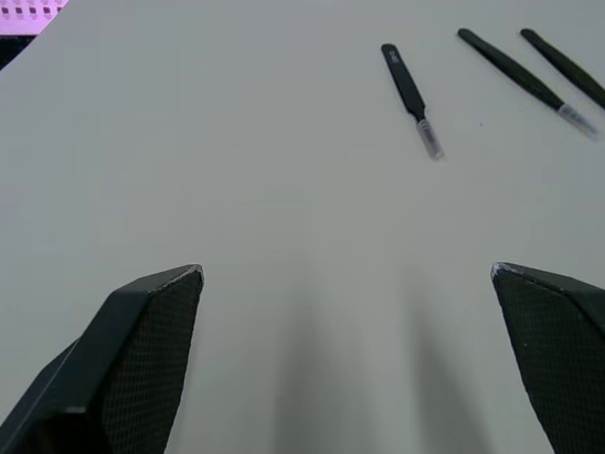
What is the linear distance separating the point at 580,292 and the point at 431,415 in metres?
0.058

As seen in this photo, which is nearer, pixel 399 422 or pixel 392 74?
pixel 399 422

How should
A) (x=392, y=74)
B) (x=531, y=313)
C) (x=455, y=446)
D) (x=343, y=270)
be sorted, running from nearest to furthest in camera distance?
(x=531, y=313), (x=455, y=446), (x=343, y=270), (x=392, y=74)

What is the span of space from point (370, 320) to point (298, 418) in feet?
0.120

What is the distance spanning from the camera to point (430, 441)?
10.9 centimetres

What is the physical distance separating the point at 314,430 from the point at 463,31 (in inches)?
9.61

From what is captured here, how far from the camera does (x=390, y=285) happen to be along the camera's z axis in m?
0.141

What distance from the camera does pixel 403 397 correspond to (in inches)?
4.61

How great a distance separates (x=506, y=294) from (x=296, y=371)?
6.0 centimetres

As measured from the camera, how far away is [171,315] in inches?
3.20

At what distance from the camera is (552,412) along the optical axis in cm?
7.6

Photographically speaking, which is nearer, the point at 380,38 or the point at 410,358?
the point at 410,358

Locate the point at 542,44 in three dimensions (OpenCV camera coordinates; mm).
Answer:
(139, -105, 246)

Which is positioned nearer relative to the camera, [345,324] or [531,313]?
[531,313]

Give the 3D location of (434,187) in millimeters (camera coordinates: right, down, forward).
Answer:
(53, -16, 172)

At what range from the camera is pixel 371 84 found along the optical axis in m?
0.224

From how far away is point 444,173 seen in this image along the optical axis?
177mm

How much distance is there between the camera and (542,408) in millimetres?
79

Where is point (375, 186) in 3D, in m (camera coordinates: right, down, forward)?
(0.029, -0.016, 0.173)

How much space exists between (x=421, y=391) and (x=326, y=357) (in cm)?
2.8

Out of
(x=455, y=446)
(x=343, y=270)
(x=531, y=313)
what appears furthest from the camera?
(x=343, y=270)

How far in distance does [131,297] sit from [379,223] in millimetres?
104

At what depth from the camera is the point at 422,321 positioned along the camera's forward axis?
5.18 inches
